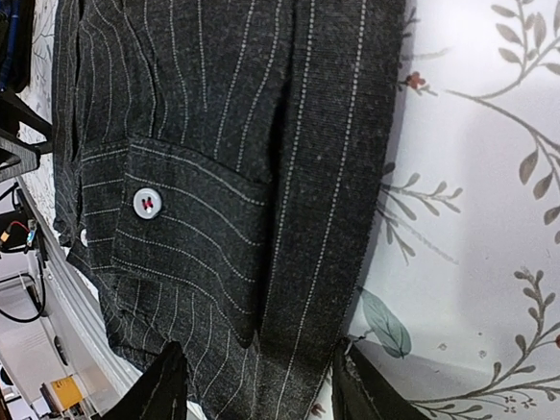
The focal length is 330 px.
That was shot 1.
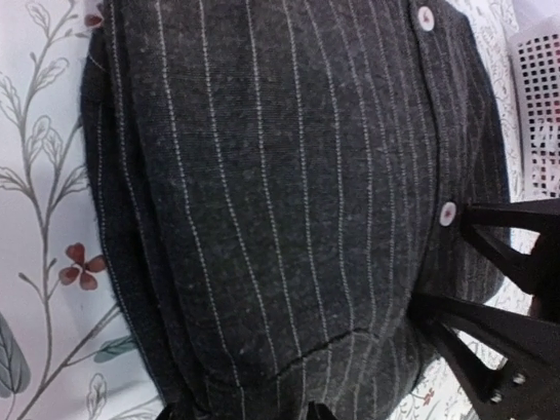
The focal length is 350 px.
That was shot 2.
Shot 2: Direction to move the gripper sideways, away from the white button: left.
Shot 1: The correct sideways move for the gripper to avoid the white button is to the right.
